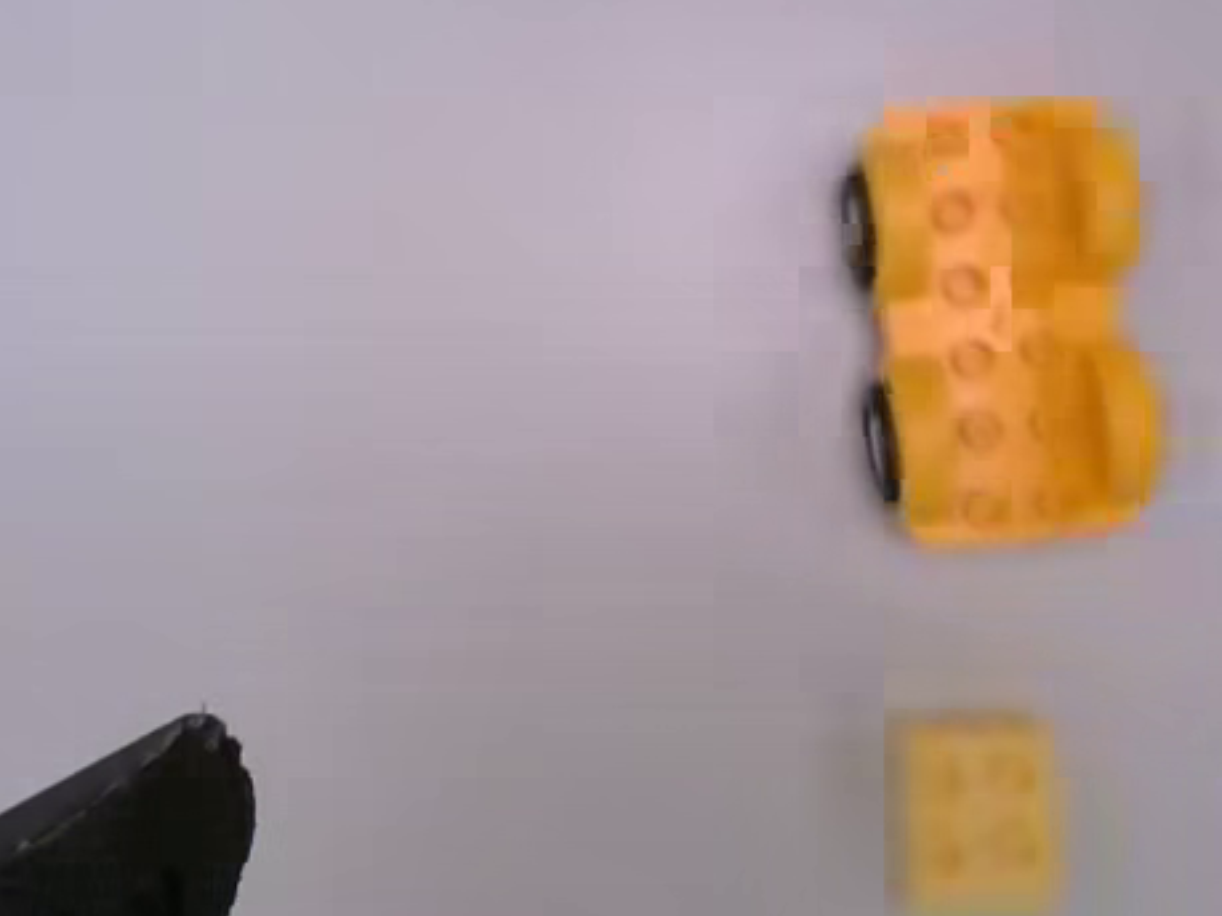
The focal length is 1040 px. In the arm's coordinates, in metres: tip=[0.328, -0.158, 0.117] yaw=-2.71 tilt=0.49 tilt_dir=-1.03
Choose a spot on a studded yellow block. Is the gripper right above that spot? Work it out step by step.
Studded yellow block: at (978, 818)
Spot straight below the gripper: (777, 572)
Error right in the image ≈ 0.044 m
Error up in the image ≈ -0.051 m
Image right, in the arm's axes = (cos(yaw), sin(yaw)) = (cos(-2.71), sin(-2.71)) = (-0.908, -0.418)
Image up, in the arm's axes = (-sin(yaw), cos(yaw)) = (0.418, -0.908)
Move = error right · image right + error up · image up = 0.044 · (-0.908, -0.418) + (-0.051) · (0.418, -0.908) = (-0.061, 0.028) m
Goal = tip + move = (0.328, -0.158) + (-0.061, 0.028) = (0.267, -0.130) m
Distance to move = √((-0.061)² + 0.028²) = 0.067 m
Lined up (within 0.02 m)? 0.067 ≥ 0.02, so no
